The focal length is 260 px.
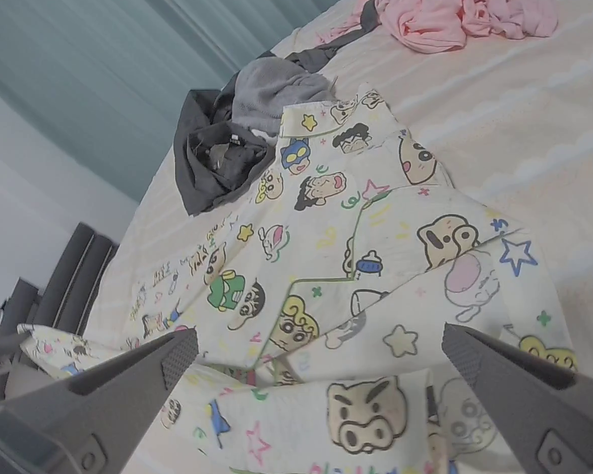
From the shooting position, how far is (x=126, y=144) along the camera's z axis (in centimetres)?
181.7

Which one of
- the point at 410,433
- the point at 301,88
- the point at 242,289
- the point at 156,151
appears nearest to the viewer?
the point at 410,433

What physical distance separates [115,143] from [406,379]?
2411mm

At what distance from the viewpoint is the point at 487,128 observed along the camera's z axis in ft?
0.590

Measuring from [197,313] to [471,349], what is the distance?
28.6cm

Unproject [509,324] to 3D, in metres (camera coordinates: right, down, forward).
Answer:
(0.117, 0.053, 0.117)

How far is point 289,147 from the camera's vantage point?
1.038ft

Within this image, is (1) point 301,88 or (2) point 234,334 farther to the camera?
(1) point 301,88

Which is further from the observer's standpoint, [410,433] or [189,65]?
[189,65]

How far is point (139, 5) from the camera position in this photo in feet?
3.239

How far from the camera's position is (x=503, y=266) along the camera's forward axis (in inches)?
5.24

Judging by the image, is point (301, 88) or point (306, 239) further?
point (301, 88)

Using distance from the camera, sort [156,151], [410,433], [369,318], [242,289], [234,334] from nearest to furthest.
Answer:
[410,433] < [369,318] < [234,334] < [242,289] < [156,151]

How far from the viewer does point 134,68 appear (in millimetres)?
1312

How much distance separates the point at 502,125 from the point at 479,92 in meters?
0.054

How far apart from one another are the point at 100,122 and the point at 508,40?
238.0 centimetres

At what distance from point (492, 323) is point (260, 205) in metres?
0.264

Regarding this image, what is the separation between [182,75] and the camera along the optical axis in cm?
136.6

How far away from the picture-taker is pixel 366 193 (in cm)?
21.2

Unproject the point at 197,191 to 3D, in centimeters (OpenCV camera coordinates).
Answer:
(-16.5, -7.3, 41.8)

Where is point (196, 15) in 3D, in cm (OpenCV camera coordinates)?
(-57.2, -117.6, 107.0)

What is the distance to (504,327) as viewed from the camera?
11.8 centimetres

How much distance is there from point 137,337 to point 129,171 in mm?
2186
